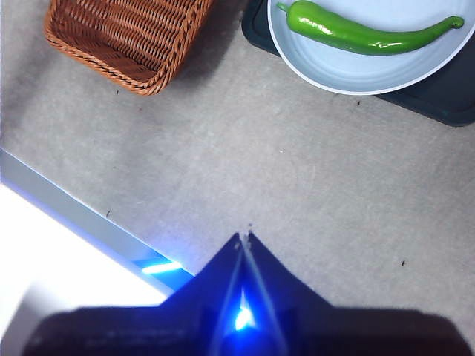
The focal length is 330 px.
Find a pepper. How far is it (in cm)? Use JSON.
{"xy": [309, 20], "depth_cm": 33.2}
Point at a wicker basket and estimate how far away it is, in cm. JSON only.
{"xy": [136, 41], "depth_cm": 42.3}
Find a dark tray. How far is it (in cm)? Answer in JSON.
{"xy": [444, 96], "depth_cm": 32.5}
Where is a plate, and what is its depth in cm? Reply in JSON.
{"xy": [337, 70], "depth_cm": 35.3}
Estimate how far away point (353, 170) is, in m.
0.348
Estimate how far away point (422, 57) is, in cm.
32.1
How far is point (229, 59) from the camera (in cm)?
39.7
